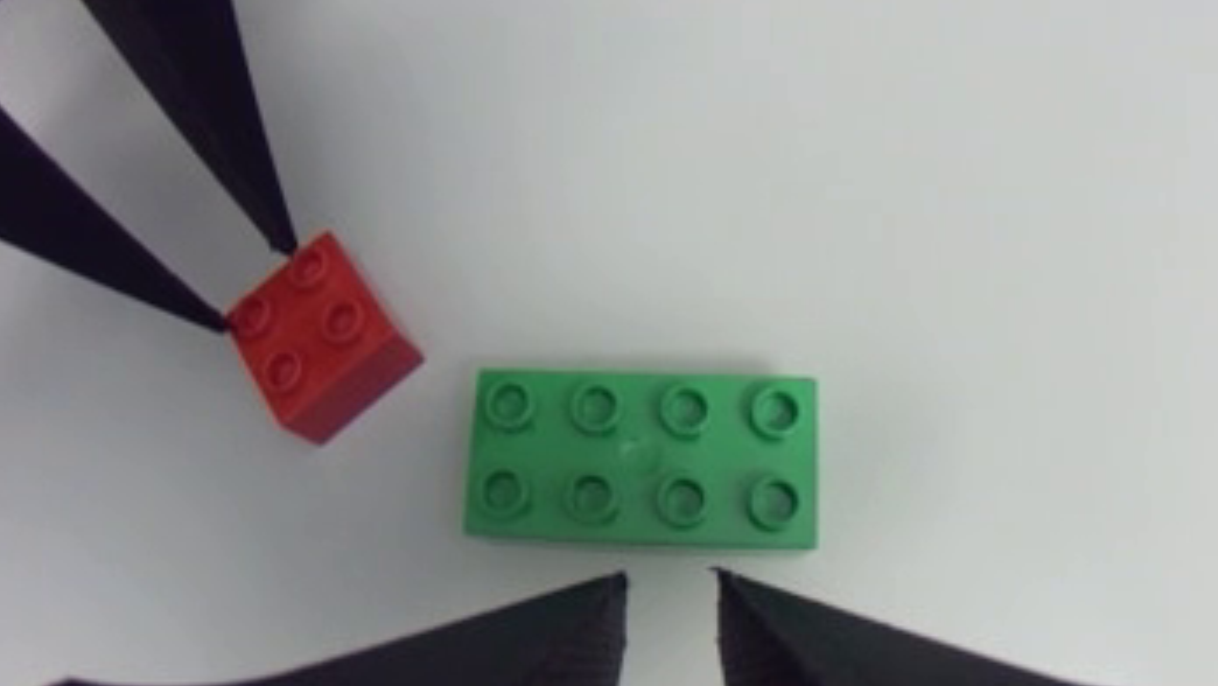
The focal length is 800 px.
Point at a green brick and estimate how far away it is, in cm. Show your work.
Pixel: (642, 453)
Edges: (471, 454), (818, 465)
Span in pixels = sqrt((818 - 471)^2 + (465 - 454)^2) = 347 px
Actual span: about 6.2 cm
Depth = focal length * actual span / span in pixels = 800 * 6.2 / 347 = 14.3 cm
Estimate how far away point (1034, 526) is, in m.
0.154
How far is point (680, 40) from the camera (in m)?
0.191
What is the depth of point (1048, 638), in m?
0.147
